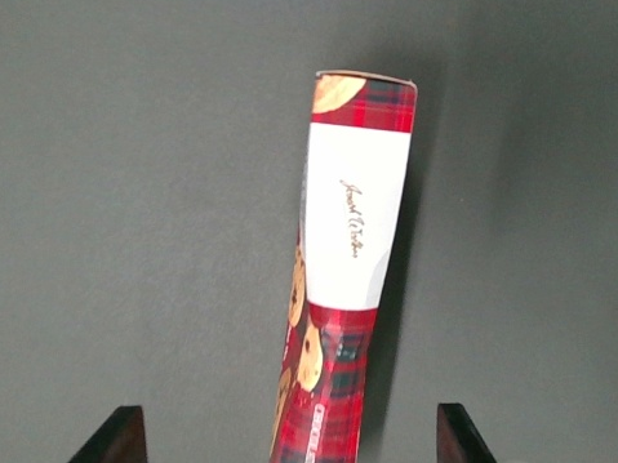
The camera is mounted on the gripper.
Gripper-frame vertical error to the red cookie box at (346, 315)?
Up by 0.018 m
How far to go forward till I'm level with the red cookie box at (346, 315)?
A) 0.041 m
B) 0.080 m
A
what sideways move puts the gripper in line with the red cookie box at (346, 315)?
A) left by 0.022 m
B) right by 0.022 m
B
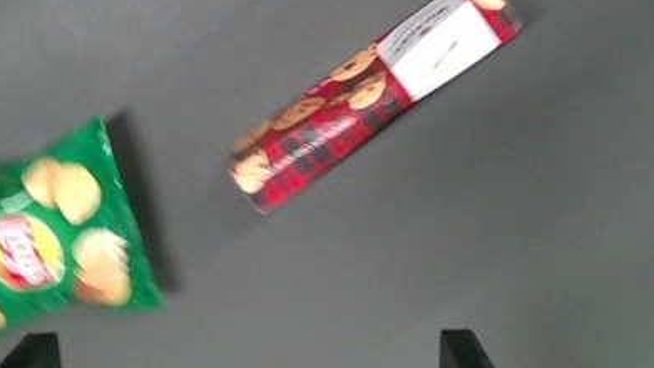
Gripper-frame vertical error to the red cookie box at (375, 97)?
Up by 0.013 m
How far to go forward till I'm level with the red cookie box at (375, 97)?
A) 0.368 m
B) 0.192 m
A
what sideways move puts the gripper in line with the red cookie box at (375, 97)?
A) right by 0.081 m
B) left by 0.081 m
A
